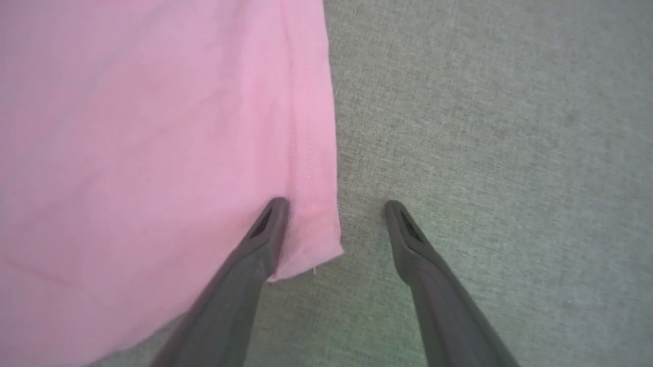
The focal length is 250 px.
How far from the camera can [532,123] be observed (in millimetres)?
113

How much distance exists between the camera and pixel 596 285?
10.5 cm

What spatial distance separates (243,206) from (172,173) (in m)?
0.031

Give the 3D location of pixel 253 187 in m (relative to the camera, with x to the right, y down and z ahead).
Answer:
(-0.029, 0.002, 0.101)

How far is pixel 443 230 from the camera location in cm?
10.3

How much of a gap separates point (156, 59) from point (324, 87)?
0.237ft

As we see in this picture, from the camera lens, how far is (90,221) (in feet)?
0.311

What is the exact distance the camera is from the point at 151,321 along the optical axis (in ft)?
0.303

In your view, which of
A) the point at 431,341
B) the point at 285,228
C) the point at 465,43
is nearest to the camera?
the point at 431,341

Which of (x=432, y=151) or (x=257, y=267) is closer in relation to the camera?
(x=257, y=267)

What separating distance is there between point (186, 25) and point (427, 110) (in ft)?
0.366

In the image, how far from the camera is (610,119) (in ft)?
0.385

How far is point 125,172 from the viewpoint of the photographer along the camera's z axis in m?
0.098

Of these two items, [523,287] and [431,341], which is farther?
[523,287]

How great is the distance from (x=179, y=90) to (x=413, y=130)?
0.100 m

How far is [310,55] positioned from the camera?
10.8 cm

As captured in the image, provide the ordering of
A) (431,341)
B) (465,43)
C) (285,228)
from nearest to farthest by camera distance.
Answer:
(431,341), (285,228), (465,43)

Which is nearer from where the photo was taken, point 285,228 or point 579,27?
point 285,228

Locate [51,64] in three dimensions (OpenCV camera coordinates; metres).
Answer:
(-0.117, -0.050, 0.100)

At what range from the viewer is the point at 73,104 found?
0.100m

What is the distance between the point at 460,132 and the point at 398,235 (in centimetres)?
5.7

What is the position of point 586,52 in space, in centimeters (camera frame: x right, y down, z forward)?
(13.3, -6.7, 12.3)
